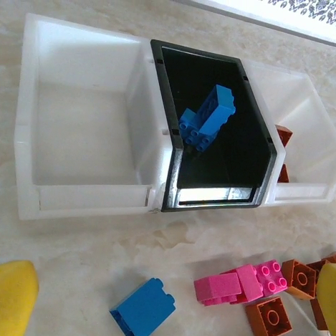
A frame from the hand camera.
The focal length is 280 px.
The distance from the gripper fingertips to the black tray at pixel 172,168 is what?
16.5 cm.
